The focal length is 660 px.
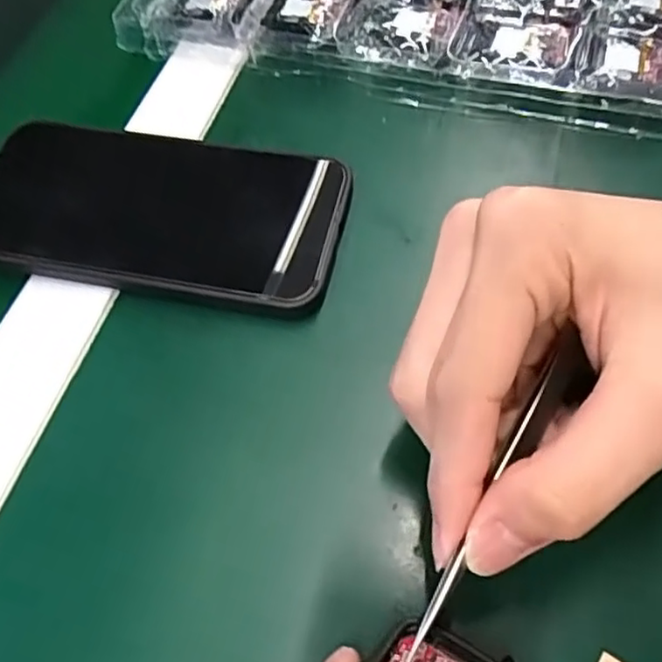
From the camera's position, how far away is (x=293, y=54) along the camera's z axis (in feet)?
1.03

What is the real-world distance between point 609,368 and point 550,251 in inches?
1.30

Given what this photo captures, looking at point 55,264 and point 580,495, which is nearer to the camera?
point 580,495

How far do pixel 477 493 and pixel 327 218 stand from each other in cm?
14.0

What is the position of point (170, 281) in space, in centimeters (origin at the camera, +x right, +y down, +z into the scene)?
(-6.2, -1.9, 25.4)

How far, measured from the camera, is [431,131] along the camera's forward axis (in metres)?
0.31

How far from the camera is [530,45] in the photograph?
297mm

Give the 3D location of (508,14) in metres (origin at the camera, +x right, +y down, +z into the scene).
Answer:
(0.085, -0.152, 0.310)

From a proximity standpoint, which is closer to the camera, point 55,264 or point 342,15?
point 55,264

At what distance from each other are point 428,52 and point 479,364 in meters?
0.19

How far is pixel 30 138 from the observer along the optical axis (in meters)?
0.29

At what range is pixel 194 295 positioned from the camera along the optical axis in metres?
0.25

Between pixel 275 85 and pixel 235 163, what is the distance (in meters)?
0.06

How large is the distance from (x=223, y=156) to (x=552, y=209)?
0.17 m

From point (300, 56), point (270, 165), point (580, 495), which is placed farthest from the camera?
point (300, 56)

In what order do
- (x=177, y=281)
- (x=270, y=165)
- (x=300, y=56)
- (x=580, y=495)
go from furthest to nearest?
(x=300, y=56) → (x=270, y=165) → (x=177, y=281) → (x=580, y=495)

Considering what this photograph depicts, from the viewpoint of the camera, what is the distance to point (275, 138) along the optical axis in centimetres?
33.8

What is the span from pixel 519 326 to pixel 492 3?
215 mm

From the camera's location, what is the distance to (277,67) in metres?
0.32

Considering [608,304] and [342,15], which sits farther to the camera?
[342,15]

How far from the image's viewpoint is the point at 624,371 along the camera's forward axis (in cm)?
16.2

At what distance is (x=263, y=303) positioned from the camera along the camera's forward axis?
25.0 cm

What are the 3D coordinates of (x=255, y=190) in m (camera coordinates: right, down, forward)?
(-0.032, -0.060, 0.277)
